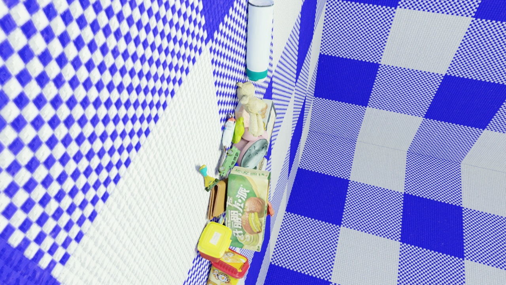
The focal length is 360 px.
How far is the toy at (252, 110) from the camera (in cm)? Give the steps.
Edge pixels: (244, 82), (261, 135)
Real size ≈ 15.1 cm
Apparent size = √((261 - 244)² + (135 - 82)²) = 56 px
Distance = focal length · real size / apparent size = 360 · 15.1 / 56 = 97.1 cm
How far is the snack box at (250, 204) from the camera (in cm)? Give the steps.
Edge pixels: (250, 168), (243, 248)
Real size ≈ 23.3 cm
Apparent size = √((250 - 243)² + (248 - 168)²) = 80 px
Distance = focal length · real size / apparent size = 360 · 23.3 / 80 = 104.8 cm
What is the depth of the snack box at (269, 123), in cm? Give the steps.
Edge pixels: (267, 99), (267, 155)
Real size ≈ 21.6 cm
Apparent size = 155 - 99 = 56 px
Distance = focal length · real size / apparent size = 360 · 21.6 / 56 = 138.9 cm
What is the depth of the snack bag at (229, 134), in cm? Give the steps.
Edge pixels: (231, 115), (224, 148)
Real size ≈ 9.1 cm
Apparent size = √((231 - 224)² + (148 - 115)²) = 34 px
Distance = focal length · real size / apparent size = 360 · 9.1 / 34 = 96.4 cm
